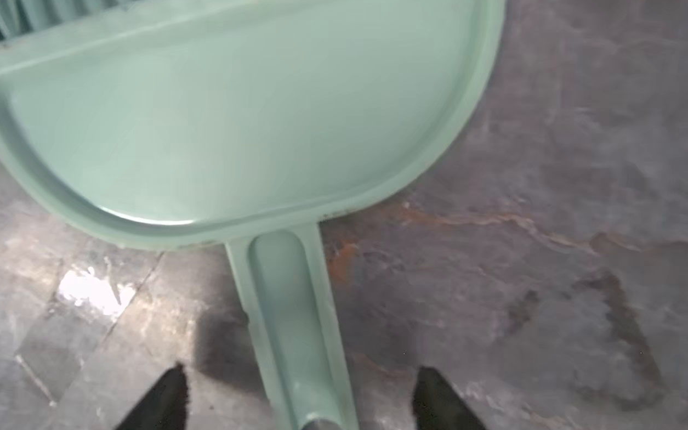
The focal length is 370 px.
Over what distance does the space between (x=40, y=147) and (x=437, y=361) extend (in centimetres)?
11.7

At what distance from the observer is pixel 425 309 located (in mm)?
105

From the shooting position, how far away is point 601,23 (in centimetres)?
8.9

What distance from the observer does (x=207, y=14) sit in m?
0.075

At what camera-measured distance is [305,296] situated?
101 millimetres

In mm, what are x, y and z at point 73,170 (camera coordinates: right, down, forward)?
(-70, -11, 87)

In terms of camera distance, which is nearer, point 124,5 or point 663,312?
point 124,5

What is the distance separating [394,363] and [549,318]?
42 millimetres

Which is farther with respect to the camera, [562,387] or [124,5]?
[562,387]

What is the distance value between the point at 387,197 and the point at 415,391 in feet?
0.168

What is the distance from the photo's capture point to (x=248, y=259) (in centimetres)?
9.7

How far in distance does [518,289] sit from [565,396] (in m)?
0.033

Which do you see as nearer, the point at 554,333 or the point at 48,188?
the point at 48,188

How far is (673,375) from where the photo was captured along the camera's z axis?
0.377ft

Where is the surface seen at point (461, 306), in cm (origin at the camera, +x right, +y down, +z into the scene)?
(3.0, 2.2, 10.5)

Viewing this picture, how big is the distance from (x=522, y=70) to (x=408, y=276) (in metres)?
0.054

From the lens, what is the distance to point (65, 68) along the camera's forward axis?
0.076 m

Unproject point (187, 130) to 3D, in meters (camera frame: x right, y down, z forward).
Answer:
(-0.039, -0.020, 0.087)

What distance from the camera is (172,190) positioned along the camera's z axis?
0.296 ft

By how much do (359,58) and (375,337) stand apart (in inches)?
2.70

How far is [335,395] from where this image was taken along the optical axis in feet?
0.359
